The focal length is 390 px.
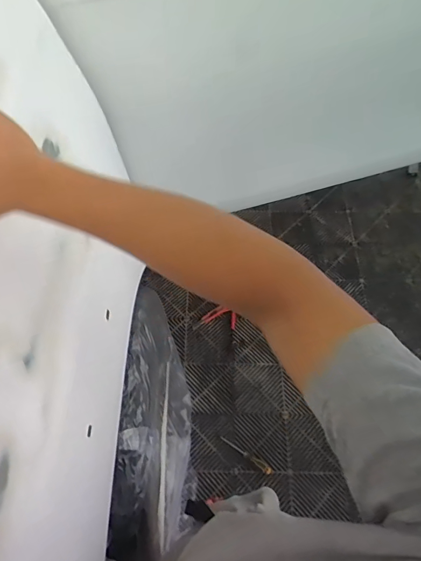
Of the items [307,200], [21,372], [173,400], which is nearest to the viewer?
[21,372]

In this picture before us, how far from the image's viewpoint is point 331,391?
0.887 feet

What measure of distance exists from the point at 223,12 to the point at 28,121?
468 mm

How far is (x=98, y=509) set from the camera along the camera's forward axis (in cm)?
52.6

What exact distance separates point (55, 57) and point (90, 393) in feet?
1.560

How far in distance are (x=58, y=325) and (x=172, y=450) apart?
0.889m

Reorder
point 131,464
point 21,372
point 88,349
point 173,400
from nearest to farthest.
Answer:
1. point 21,372
2. point 88,349
3. point 131,464
4. point 173,400

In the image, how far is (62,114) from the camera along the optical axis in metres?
0.555

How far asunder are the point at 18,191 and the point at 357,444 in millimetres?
316

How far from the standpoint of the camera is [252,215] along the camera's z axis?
80.22 inches

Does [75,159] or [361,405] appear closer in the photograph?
[361,405]

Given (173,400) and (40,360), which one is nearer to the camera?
(40,360)

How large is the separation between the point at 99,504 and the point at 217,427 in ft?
3.527

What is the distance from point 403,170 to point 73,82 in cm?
207.9

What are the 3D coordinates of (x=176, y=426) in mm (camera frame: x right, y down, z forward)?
(-114, 495, 1325)

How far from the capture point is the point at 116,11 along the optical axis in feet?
2.396

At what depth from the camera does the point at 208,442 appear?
152.7cm

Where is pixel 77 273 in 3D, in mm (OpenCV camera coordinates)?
(-172, -9, 508)

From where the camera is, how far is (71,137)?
1.856 ft

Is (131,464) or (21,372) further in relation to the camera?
(131,464)

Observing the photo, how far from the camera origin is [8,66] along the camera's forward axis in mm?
484

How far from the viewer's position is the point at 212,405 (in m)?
1.590

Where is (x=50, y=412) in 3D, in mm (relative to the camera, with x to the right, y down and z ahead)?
(-179, 149, 440)
